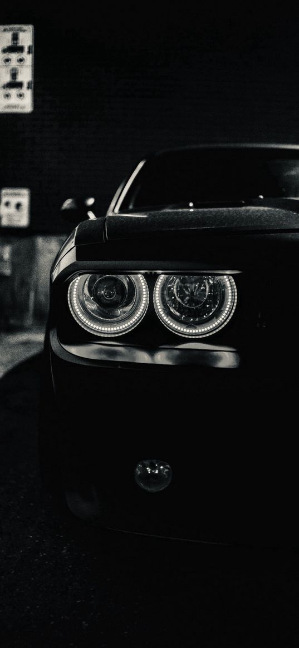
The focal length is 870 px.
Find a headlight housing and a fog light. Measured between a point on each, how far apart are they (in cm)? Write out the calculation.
Headlight housing: at (108, 302), depth ≈ 198.9 cm
Fog light: at (153, 475), depth ≈ 191.3 cm
Offset across the image ≈ 39.5 cm
Depth offset = 198.9 - 191.3 = 7.6 cm
Total distance = sqrt(offset across the image^2 + depth offset^2) = sqrt(39.5^2 + 7.6^2) = 40.2 cm
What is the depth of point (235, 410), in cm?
184.3
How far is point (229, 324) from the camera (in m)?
1.92
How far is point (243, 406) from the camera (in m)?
1.84
